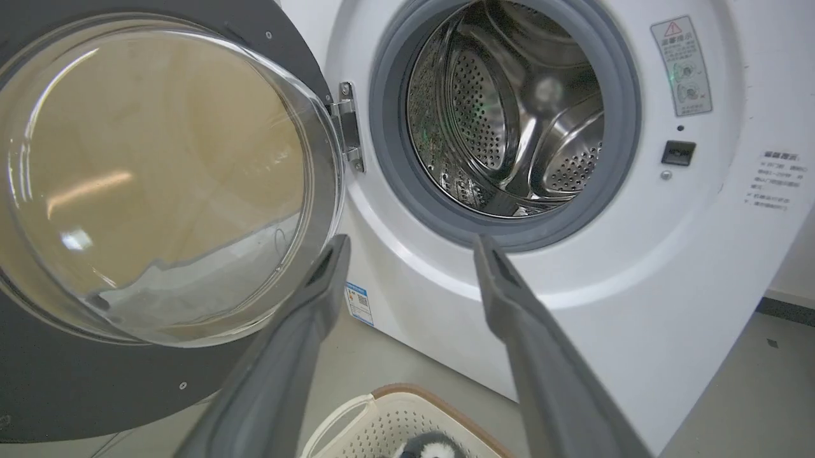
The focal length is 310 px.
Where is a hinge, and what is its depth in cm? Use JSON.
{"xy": [344, 109], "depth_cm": 47.2}
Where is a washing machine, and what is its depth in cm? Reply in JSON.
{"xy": [403, 156], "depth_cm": 51.1}
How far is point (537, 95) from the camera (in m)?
0.663
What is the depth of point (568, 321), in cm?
40.1
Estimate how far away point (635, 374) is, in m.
0.380
